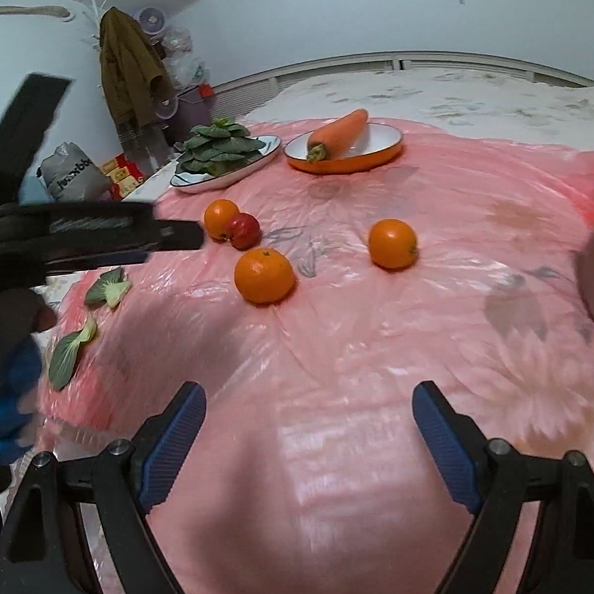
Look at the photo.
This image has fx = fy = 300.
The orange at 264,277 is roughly 4.4 centimetres across.
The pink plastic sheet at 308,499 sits 11.9 centimetres from the camera.
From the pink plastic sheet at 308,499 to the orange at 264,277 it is 14.7 centimetres.
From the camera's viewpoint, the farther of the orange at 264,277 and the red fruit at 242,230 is the red fruit.
